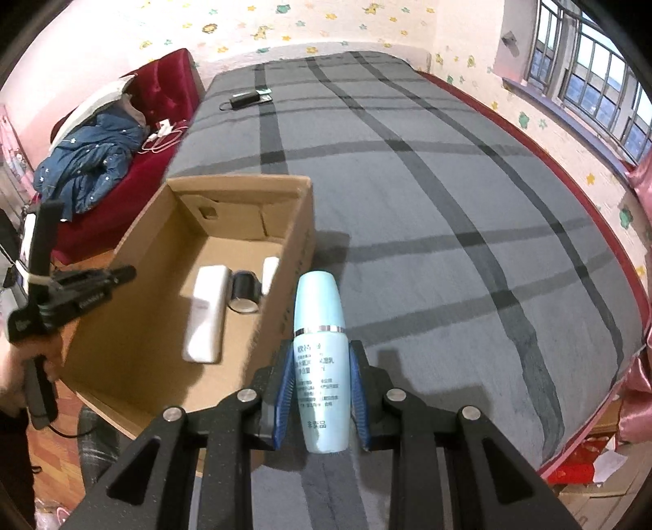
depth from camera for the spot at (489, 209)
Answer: Approx. 15.8 inches
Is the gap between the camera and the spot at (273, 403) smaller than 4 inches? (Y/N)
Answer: Y
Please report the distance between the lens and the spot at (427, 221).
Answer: Approx. 15.0 inches
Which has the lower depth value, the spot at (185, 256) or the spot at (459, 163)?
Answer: The spot at (185, 256)
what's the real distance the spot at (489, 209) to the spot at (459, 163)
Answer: Approx. 6.5 inches
